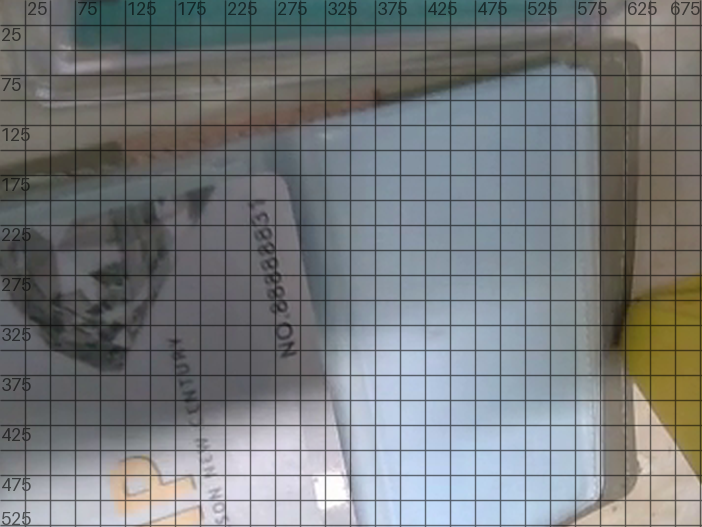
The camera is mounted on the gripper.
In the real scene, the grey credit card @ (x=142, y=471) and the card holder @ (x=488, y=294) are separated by 70 millimeters, point to point.
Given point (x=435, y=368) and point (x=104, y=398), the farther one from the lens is point (x=435, y=368).
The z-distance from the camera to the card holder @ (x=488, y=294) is 145 millimeters.
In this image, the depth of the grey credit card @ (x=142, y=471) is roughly 115 millimeters.
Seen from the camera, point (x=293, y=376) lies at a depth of 126 millimeters.
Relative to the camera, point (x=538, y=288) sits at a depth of 152 millimeters.
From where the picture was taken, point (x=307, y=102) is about 131 millimeters away.
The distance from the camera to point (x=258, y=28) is 119 millimeters.
